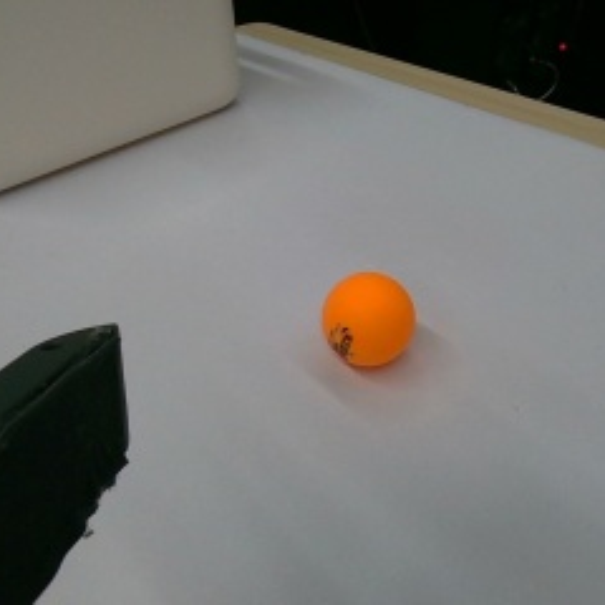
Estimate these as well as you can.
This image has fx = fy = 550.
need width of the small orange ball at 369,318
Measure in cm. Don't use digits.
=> Four centimetres.
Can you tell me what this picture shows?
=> An orange ball with a dark printed mark rests on a pale surface, with a dark gripper finger at the left and a large off-white object behind.
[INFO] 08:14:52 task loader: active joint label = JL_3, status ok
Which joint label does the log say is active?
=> The active joint label is JL_3.
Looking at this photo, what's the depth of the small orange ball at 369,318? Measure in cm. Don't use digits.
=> Twenty-two centimetres.
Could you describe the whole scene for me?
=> A pale greyish-white surface with a light tan edge fills most of the view, and a bright orange ball sits on it. A large off-white object with a rounded corner stands at the upper left, and a dark, rough-edged gripper finger pokes in at the lower left. Beyond the far edge the background is nearly black, with a tiny red light.
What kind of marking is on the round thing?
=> A small dark printed logo
